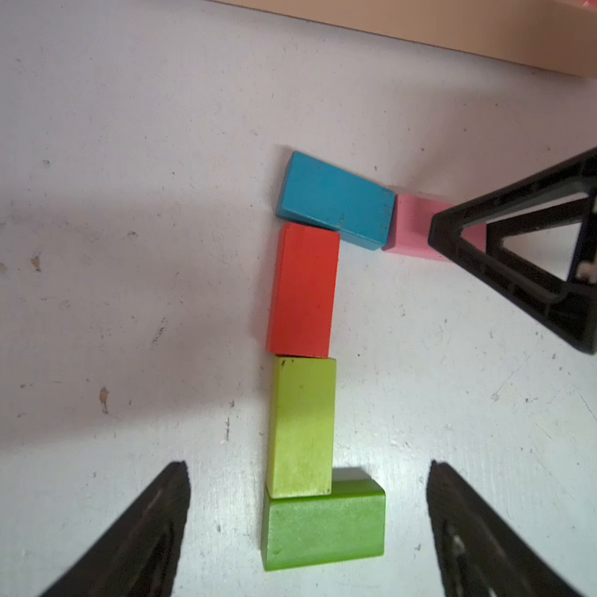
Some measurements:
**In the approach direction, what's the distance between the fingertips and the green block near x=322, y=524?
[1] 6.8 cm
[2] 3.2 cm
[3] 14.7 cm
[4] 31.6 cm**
[2]

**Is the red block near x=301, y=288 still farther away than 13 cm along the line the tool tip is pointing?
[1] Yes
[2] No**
[2]

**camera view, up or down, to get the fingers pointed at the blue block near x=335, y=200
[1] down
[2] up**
[2]

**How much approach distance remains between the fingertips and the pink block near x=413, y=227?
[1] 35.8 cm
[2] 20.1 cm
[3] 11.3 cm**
[3]

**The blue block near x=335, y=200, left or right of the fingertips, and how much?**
Right 1.5 cm.

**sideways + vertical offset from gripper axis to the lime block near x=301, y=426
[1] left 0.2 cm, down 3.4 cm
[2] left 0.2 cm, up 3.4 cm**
[1]

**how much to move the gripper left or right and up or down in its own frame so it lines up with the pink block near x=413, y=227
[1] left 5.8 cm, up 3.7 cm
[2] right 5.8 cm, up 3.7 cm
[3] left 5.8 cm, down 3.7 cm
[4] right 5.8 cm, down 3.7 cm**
[2]

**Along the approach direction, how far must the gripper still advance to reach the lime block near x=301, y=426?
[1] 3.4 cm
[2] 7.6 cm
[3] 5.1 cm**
[3]

